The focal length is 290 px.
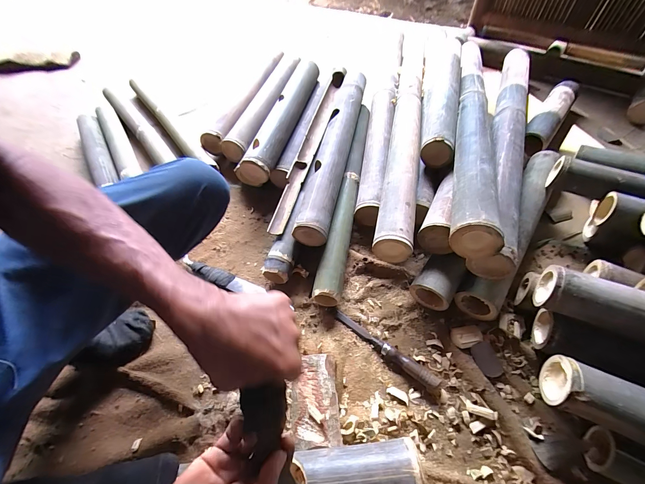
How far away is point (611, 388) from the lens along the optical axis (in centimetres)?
38.6

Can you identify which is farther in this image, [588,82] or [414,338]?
[588,82]

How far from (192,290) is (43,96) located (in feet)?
4.38

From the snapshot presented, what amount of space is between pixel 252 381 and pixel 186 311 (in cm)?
9.3

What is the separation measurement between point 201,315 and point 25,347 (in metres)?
0.25

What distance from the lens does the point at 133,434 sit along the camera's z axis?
0.50m

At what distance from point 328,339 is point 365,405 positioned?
12.6 cm

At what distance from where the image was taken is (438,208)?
0.58 meters

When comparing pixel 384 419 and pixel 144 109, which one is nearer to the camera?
pixel 384 419

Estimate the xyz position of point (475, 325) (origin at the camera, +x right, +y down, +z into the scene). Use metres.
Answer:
(0.295, 0.162, 0.564)

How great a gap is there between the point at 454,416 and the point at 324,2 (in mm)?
2253

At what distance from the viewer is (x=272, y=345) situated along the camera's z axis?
267mm

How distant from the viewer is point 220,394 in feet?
1.73

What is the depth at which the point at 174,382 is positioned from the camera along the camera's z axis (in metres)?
0.54

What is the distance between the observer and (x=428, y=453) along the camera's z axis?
0.46 meters

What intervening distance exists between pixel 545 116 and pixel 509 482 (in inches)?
33.61

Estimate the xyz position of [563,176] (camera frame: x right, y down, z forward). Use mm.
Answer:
(505, -138, 611)

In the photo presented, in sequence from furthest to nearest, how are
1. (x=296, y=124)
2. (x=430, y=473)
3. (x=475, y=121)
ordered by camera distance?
(x=296, y=124) → (x=475, y=121) → (x=430, y=473)

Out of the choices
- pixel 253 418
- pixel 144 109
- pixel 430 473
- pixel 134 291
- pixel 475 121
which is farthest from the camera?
pixel 144 109

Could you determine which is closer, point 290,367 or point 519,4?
point 290,367

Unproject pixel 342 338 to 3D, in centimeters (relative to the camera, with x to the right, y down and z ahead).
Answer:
(3.9, 18.7, 56.3)

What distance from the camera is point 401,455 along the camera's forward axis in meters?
0.37

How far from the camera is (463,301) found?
571mm
